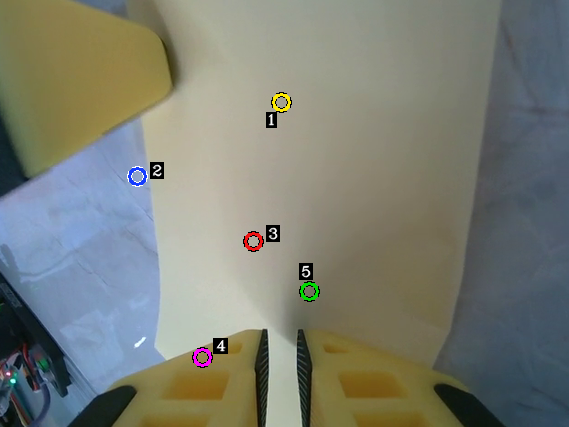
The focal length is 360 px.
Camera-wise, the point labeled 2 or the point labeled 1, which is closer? The point labeled 1 is nearer the lens.
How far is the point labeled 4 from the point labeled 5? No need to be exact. Looks like 1 inch.
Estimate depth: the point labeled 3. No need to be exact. Close to 4 inches.
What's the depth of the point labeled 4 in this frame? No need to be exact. Looks like 3 inches.
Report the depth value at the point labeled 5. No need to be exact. That's 3 inches.
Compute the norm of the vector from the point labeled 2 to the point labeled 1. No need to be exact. Around 3 inches, point to point.
